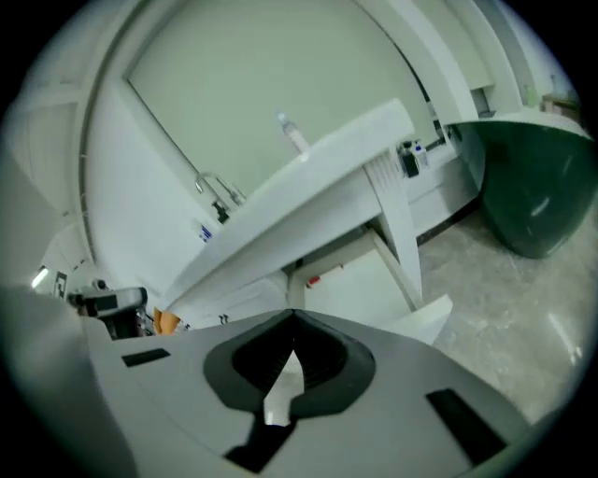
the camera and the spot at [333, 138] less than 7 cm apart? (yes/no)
No.

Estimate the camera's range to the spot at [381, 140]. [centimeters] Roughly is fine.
Approx. 14 cm.

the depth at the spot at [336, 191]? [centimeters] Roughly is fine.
Approx. 22 cm.

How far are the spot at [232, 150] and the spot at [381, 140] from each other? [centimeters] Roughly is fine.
Approx. 89 cm.

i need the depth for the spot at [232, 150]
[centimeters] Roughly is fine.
Approx. 73 cm.

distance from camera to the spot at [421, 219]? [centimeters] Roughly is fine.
Approx. 67 cm.

